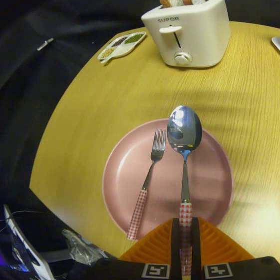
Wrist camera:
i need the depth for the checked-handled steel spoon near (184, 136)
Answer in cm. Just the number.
17.8
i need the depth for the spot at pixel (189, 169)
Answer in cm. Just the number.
22.7
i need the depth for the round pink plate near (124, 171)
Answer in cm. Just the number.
27.4
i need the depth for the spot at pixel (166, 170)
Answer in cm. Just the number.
24.4
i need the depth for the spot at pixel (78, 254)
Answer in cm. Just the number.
64.6
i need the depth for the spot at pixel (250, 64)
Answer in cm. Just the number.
25.3
